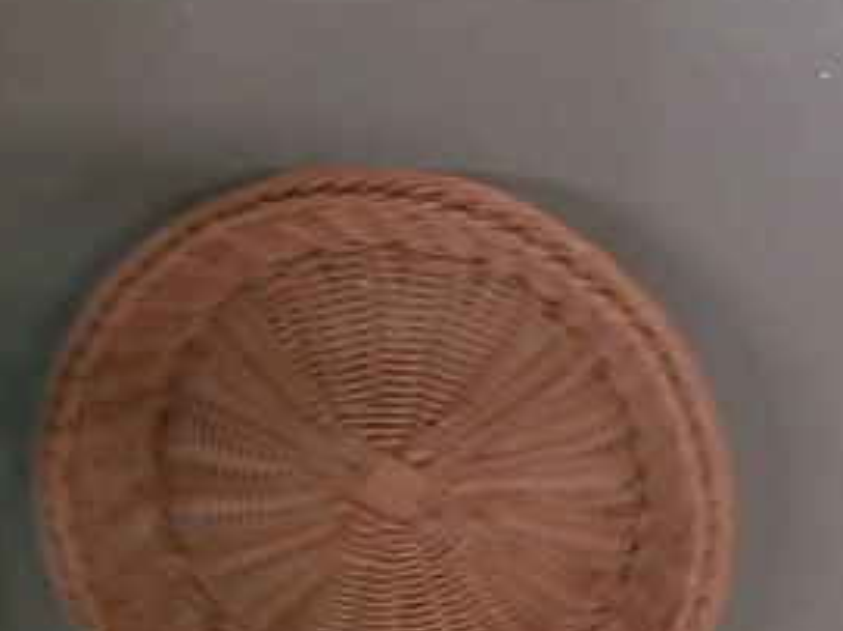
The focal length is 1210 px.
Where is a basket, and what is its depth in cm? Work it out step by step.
Position in the image: (384, 480)
Edges: (38, 446), (731, 545)
Apparent size = √((731 − 38)² + (545 − 446)²) = 700 px
Physical size ≈ 29.0 cm
Depth = focal length × physical size / apparent size = 1210 × 29.0 / 700 = 50.1 cm
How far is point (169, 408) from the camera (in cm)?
53.6
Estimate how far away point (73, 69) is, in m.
0.52
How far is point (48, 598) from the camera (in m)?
0.58
